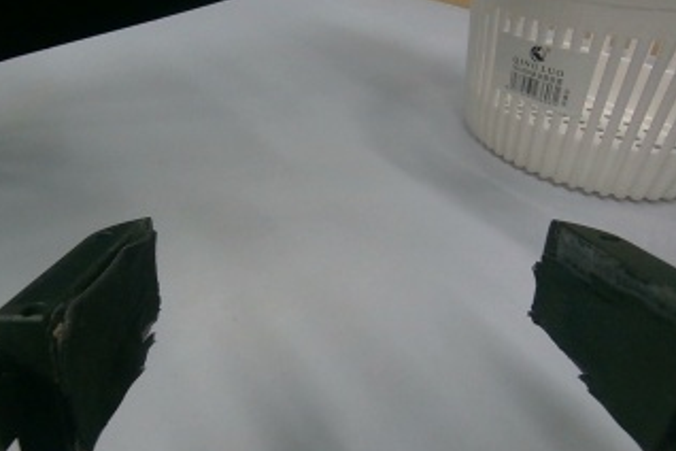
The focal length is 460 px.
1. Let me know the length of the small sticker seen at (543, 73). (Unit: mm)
about 46 mm
